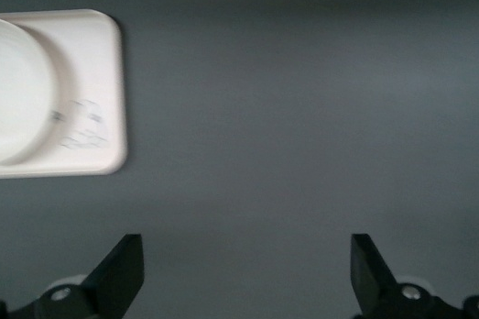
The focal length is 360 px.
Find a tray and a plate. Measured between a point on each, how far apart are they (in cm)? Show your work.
Tray: at (96, 83), depth ≈ 48.9 cm
Plate: at (5, 103), depth ≈ 49.0 cm
Difference in the image plane ≈ 13.1 cm
Depth difference = 49.0 − 48.9 = 0.1 cm
Straight-line distance = √(difference in the image plane² + depth difference²) = √(13.1² + 0.1²) = 13.1 cm
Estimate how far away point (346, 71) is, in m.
0.490
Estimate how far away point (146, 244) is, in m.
0.498
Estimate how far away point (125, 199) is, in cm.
49.6
